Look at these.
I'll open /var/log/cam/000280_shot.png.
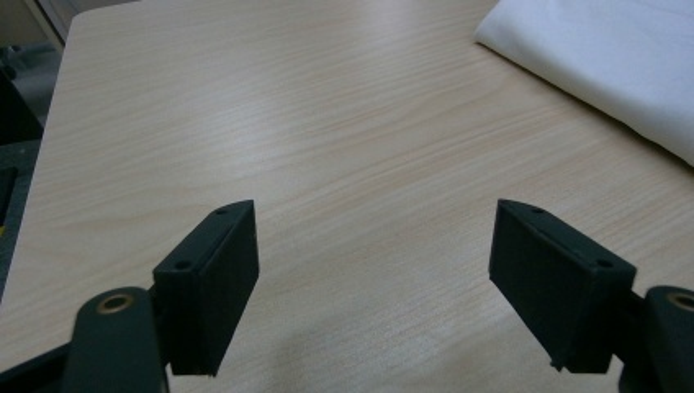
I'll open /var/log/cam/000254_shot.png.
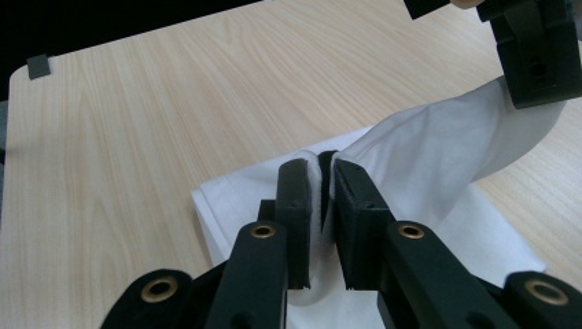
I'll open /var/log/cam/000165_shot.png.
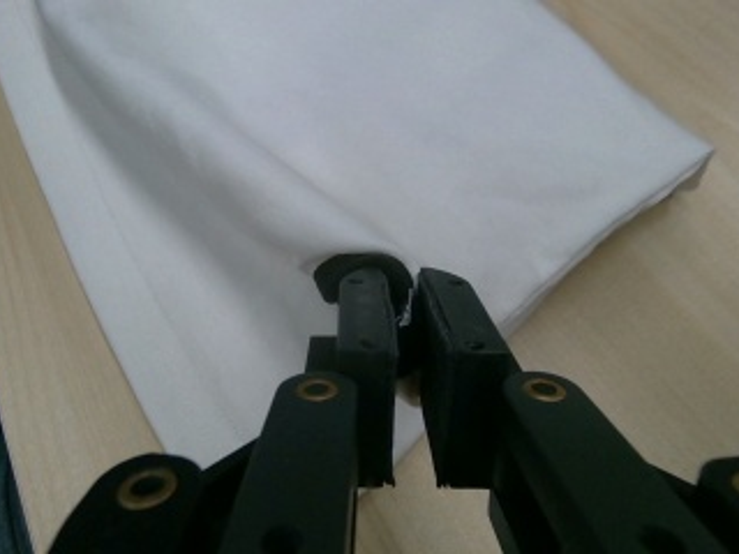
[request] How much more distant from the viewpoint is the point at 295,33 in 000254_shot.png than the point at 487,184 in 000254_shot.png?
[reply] 14.1 centimetres
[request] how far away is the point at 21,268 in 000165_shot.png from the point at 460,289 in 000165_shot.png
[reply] 14.5 centimetres
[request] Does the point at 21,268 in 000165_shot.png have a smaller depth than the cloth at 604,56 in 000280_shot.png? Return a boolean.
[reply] True
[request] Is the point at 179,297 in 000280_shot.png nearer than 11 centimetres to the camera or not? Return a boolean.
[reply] True
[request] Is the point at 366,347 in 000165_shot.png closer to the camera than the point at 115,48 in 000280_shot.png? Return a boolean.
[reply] True
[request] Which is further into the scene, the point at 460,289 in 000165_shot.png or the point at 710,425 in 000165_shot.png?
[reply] The point at 710,425 in 000165_shot.png
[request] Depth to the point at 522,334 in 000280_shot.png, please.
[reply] 11.4 centimetres
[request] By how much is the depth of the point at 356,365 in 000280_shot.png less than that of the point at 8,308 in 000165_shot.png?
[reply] 4.3 centimetres
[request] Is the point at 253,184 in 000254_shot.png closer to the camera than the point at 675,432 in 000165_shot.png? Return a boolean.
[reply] False
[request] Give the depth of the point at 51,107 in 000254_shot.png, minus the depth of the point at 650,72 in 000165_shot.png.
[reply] 9.9 centimetres
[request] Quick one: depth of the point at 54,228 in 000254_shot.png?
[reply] 21.7 centimetres
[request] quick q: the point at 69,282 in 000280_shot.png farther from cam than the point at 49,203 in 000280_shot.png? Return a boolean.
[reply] False
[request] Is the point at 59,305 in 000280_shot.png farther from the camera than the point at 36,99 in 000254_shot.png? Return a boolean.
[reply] False
